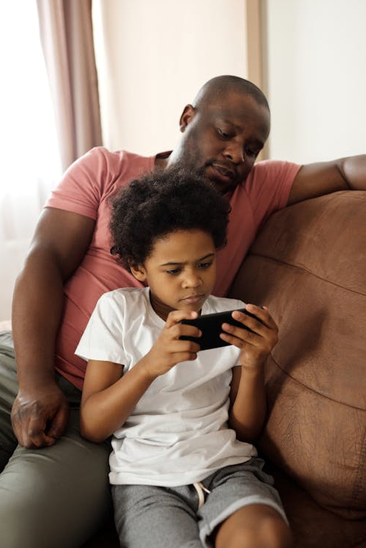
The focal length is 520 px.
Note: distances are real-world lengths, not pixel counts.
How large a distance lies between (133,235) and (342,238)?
19.8 inches

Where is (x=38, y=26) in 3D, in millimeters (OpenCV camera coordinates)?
(-854, -1465, 3079)

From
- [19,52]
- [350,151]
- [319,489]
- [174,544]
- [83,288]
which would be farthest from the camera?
[19,52]

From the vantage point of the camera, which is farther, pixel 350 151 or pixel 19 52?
pixel 19 52

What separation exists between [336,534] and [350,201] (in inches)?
29.9

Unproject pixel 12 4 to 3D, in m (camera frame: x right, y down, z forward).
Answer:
(-0.98, -1.54, 2.99)

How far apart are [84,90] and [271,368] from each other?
8.44 feet

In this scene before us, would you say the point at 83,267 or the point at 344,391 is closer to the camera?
the point at 344,391

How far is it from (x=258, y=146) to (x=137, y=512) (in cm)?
102

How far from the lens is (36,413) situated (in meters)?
1.17

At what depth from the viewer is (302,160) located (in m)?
2.05

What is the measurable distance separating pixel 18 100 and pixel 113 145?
620mm

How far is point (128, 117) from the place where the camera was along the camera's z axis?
3187mm

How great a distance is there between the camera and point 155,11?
2.74 meters

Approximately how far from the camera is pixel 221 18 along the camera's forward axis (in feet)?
7.41

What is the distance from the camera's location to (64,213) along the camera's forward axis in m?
1.54

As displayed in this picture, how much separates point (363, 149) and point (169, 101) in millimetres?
1315

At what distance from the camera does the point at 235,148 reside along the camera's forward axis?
4.78ft

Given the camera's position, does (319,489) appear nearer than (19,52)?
Yes

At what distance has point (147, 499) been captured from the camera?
102 cm

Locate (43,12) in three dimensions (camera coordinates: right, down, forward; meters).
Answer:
(-0.83, -1.55, 3.08)

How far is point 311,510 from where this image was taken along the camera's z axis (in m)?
1.07

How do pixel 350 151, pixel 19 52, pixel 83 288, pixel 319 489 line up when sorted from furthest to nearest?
pixel 19 52, pixel 350 151, pixel 83 288, pixel 319 489
